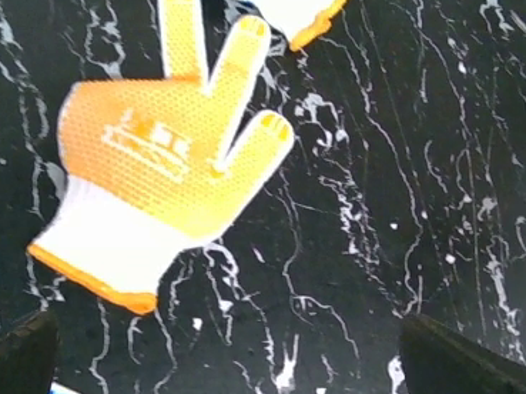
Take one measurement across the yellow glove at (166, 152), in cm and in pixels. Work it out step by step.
True size: about 12.2 cm
Endpoints: (82, 83), (239, 213)
Size in the image = sqrt((239 - 82)^2 + (213 - 83)^2) = 204 px
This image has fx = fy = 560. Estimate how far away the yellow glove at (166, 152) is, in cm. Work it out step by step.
Depth = focal length * true size / size in the image = 560 * 12.2 / 204 = 33.5 cm
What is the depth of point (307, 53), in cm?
39.9
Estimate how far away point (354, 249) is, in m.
0.38
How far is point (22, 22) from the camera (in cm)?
35.1
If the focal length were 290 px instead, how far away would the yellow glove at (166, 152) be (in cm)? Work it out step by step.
Depth = focal length * true size / size in the image = 290 * 12.2 / 204 = 17.3 cm
